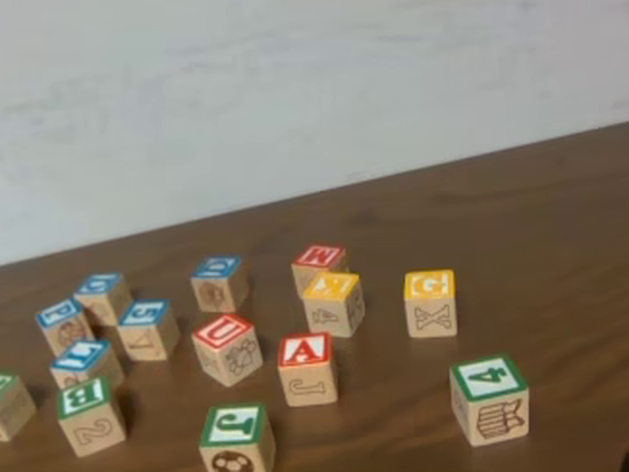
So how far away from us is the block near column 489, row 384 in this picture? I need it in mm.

305 mm

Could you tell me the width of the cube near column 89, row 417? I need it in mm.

32 mm

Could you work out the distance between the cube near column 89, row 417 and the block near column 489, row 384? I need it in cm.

21.7 cm

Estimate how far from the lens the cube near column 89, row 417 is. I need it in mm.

354 mm

